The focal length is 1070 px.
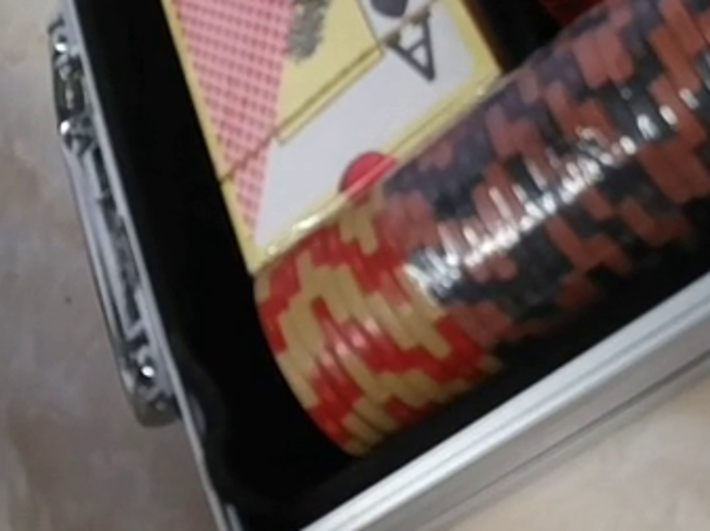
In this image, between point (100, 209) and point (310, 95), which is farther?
point (100, 209)

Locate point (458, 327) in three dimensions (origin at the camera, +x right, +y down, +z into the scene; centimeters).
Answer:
(1.6, 0.9, 16.2)

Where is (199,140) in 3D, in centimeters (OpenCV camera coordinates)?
(-3.3, -2.7, 22.9)

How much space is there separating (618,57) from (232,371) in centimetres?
9.5

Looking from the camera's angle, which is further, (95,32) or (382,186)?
(95,32)

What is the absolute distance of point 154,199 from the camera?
0.22 m

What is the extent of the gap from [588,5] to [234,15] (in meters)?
0.08

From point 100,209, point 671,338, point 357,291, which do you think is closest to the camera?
point 671,338

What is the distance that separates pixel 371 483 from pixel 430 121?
0.209 ft

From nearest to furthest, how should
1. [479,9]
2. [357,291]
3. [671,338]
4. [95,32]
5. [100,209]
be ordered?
[671,338]
[357,291]
[479,9]
[95,32]
[100,209]

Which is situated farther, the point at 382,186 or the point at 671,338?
the point at 382,186

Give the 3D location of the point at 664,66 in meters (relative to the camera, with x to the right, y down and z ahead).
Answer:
(0.042, -0.027, 0.140)

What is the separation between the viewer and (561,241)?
0.15 meters

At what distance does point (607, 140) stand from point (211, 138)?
0.10 metres

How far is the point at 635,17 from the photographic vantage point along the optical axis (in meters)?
0.14

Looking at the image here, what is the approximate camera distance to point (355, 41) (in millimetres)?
202

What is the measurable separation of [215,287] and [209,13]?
0.208 feet

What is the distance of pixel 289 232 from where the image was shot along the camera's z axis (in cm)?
20.5

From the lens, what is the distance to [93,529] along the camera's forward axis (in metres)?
0.27

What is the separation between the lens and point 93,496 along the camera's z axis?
0.882 feet

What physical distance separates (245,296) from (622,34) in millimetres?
96

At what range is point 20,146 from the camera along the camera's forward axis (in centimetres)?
32.1

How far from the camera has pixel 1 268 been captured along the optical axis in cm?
31.5
